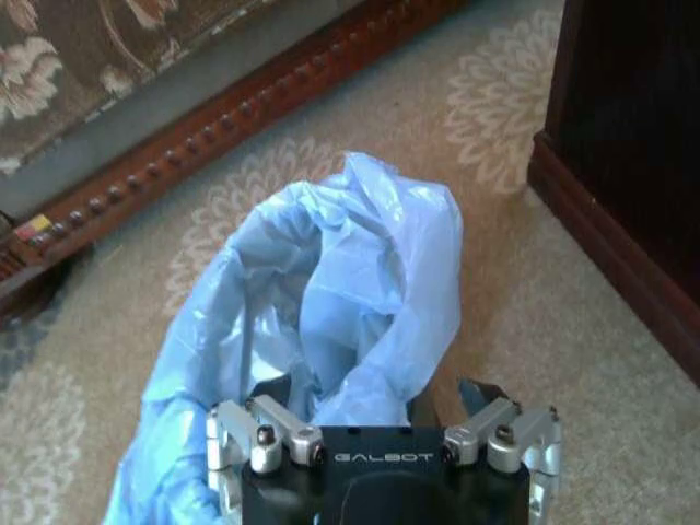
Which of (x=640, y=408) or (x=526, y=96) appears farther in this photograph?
(x=526, y=96)

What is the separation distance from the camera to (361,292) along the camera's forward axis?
0.272 metres

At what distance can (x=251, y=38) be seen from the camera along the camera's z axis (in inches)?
25.03

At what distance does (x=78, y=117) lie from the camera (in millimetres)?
526

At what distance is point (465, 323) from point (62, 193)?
731 millimetres

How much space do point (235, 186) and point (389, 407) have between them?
26.01 inches

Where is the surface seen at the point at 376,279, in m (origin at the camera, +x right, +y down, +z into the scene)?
(0.018, 0.006, 0.272)

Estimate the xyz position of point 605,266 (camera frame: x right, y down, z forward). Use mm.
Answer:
(348, -3, 489)

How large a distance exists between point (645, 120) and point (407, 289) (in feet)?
1.079

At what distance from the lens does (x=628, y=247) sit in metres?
0.445

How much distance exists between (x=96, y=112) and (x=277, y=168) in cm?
33.1

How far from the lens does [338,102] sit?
2.704ft

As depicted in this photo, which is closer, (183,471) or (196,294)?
(183,471)

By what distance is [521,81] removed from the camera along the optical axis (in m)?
0.696

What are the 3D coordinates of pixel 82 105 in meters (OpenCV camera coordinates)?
(-0.395, -0.180, 0.517)

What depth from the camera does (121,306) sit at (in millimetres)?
724

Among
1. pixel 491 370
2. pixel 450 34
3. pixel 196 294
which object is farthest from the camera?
pixel 450 34

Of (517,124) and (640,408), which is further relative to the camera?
(517,124)

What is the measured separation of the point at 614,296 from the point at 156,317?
2.501 ft

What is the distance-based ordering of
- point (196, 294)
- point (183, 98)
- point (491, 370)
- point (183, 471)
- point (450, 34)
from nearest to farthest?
1. point (183, 471)
2. point (196, 294)
3. point (491, 370)
4. point (183, 98)
5. point (450, 34)

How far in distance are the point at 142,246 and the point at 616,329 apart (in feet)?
2.889

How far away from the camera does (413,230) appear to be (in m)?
0.268

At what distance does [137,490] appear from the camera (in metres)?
0.264
